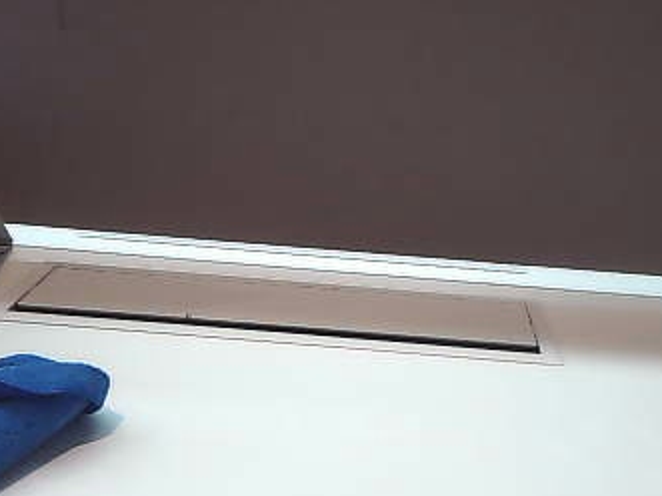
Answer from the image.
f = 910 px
**Question:** Roughly how far is the spot at 469,449 from the spot at 19,23 in the actual scene?
**Answer:** Approx. 18.5in.

**Question:** Let me know the depth of the spot at 19,23.
**Answer:** Approx. 28.0in.

**Question:** How far is the spot at 109,71 from me, looking through this camera?
**Answer:** Approx. 28.3in.

**Question:** Camera-to-spot at 469,449 range?
**Answer:** Approx. 19.6in.

**Question:** Estimate the distance from the camera to the spot at 339,195.
**Answer:** Approx. 29.0in.

**Question:** Pick the nearer of the spot at 427,185 and the spot at 109,353.
**Answer:** The spot at 109,353.

**Question:** please estimate depth for the spot at 627,483
**Answer:** Approx. 18.6in.

**Question:** What is the true 3D distance from the spot at 427,185 to the spot at 109,71?
**Answer:** Approx. 10.3in.

